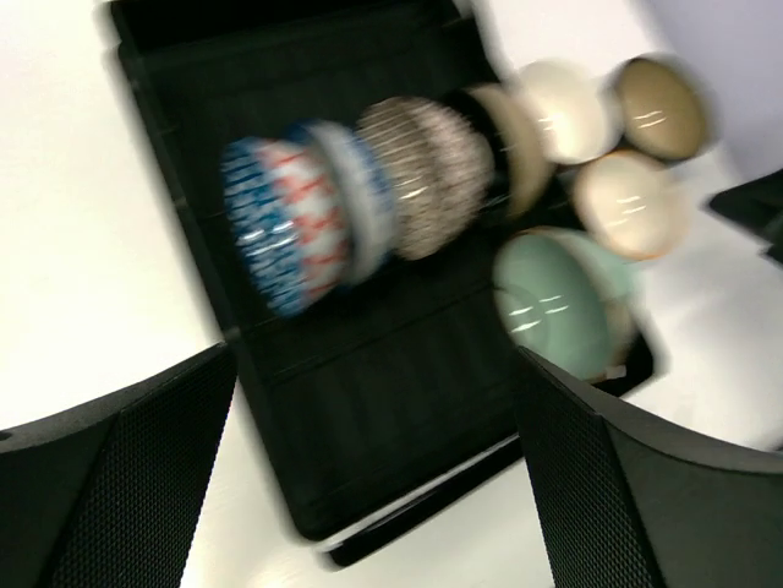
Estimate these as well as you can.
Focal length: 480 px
1. quick one: does the green bowl seen at 553,311 have to move left or right to line up with the gripper?
left
2. Pick the green bowl seen at 553,311 as your reference: is the black dish rack seen at 376,391 to the left or to the right in the frame?
left
